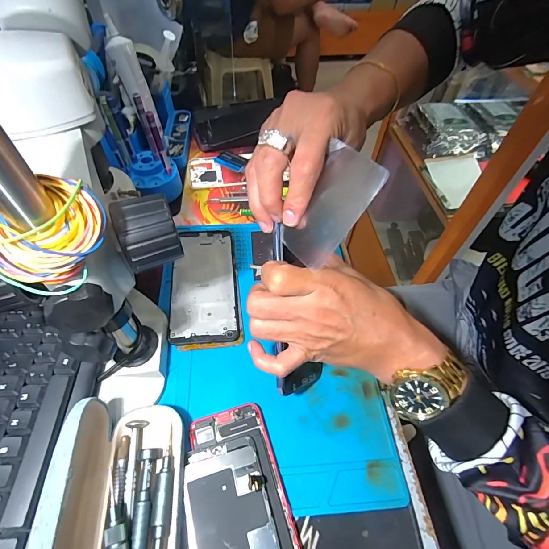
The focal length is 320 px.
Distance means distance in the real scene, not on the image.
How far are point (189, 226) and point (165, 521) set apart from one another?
0.332 metres

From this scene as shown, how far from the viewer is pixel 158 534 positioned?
0.227 metres

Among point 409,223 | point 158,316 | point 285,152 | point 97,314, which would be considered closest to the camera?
point 97,314

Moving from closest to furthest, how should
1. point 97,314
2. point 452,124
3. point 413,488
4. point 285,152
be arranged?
point 97,314 → point 285,152 → point 413,488 → point 452,124

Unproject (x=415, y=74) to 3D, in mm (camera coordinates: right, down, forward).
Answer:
(141, -200, 335)

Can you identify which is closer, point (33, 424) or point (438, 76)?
point (33, 424)

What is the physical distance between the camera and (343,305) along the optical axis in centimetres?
24.3

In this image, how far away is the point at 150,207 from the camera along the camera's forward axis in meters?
0.221

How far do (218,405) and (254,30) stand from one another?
5.348 feet

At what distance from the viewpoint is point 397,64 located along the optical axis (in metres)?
0.322

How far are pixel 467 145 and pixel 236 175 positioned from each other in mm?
564

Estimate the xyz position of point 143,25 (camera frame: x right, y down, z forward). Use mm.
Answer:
(-233, -441, 587)

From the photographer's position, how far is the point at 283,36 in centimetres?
158.1

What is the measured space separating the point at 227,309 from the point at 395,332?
0.605 ft

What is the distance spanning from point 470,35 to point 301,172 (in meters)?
0.272

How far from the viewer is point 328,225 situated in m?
0.242

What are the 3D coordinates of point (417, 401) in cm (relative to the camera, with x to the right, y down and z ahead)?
(10.7, 9.6, 24.0)

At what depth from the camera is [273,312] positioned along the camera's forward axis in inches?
9.53

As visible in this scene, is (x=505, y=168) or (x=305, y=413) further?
(x=505, y=168)

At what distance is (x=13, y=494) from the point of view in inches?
8.37

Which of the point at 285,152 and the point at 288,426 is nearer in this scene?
the point at 285,152

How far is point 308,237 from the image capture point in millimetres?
254

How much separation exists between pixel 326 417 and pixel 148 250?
0.219 meters
